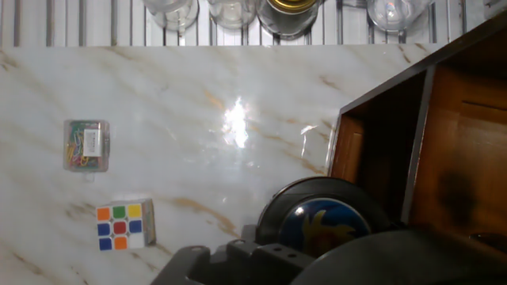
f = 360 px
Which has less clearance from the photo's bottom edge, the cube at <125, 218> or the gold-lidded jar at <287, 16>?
the cube
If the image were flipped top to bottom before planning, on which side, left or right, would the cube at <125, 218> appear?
left
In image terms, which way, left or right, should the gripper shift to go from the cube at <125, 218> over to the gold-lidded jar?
right
